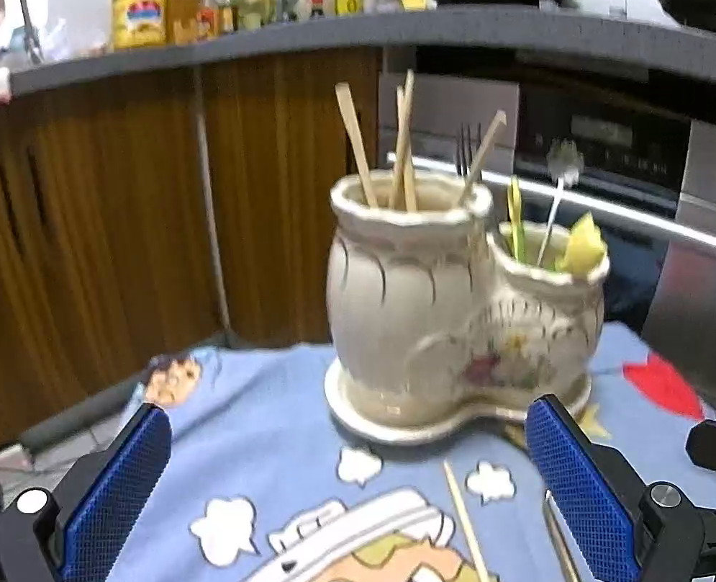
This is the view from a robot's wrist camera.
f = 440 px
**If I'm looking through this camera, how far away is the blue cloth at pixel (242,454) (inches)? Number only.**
10.1

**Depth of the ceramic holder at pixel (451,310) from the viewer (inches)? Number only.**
8.4

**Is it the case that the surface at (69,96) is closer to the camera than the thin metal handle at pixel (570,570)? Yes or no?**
no

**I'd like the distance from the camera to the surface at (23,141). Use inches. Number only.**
22.8

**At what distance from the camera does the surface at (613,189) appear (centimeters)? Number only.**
40.2

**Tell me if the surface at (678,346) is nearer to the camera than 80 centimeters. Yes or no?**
yes

